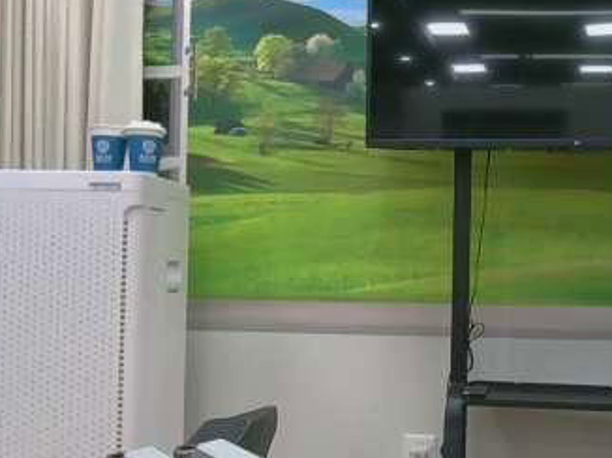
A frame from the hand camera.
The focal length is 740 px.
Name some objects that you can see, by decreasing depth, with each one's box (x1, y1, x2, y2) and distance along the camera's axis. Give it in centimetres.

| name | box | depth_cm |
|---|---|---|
| blue paper cup | [90, 126, 126, 171] | 163.1 |
| blue paper cup | [124, 122, 165, 173] | 161.5 |

